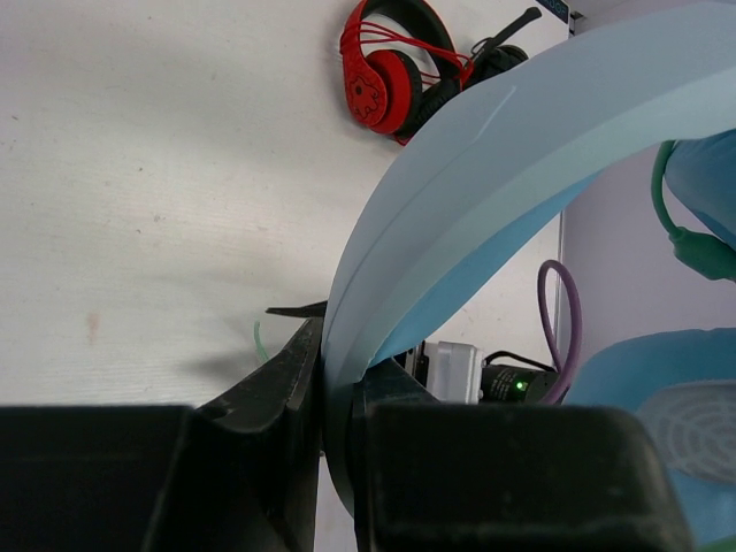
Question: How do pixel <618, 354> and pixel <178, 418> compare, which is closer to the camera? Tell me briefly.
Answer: Pixel <178, 418>, by the look of it.

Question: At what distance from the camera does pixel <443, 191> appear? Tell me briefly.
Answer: 3.2 inches or so.

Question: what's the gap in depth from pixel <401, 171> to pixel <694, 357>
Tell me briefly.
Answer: 2.9 inches more distance.

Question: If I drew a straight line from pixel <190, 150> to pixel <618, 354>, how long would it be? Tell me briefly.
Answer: Looks like 15.4 inches.

